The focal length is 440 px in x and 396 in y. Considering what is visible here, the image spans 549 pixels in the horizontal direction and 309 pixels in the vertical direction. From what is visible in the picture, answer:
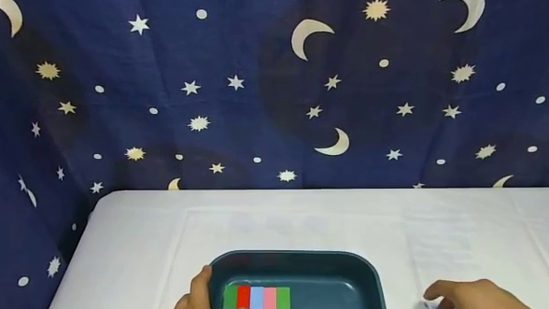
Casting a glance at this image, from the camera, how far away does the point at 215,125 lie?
737 mm

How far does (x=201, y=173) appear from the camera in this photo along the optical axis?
2.682 feet

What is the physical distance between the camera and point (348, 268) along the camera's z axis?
640mm

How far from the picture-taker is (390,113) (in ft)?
2.387

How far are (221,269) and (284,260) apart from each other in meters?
0.097

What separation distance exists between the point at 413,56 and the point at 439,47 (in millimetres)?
36

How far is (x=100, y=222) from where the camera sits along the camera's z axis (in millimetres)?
788

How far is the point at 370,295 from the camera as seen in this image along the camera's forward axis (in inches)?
24.29

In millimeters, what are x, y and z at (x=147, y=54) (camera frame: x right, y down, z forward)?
(-184, -161, 632)

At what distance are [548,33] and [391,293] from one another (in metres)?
0.464

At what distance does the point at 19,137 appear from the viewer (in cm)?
63.2

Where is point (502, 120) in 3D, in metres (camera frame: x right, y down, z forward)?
(0.366, -0.061, 0.722)

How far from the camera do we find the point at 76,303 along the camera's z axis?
64.1 centimetres

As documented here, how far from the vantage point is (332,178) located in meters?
0.830

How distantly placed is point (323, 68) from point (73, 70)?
0.377 metres

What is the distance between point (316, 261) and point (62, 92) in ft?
1.632

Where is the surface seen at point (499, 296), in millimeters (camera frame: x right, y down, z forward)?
(267, 188, 526)
